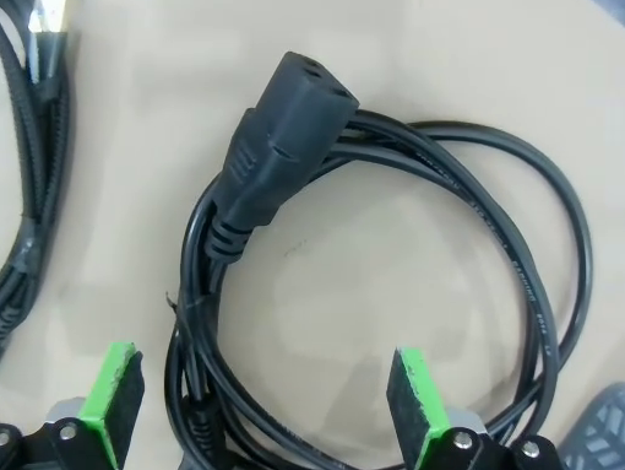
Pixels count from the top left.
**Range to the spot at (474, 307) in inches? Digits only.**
6.3

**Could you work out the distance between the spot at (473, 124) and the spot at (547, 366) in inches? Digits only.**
3.7

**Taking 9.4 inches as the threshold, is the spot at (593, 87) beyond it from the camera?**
No

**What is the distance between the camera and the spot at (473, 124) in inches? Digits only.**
5.4

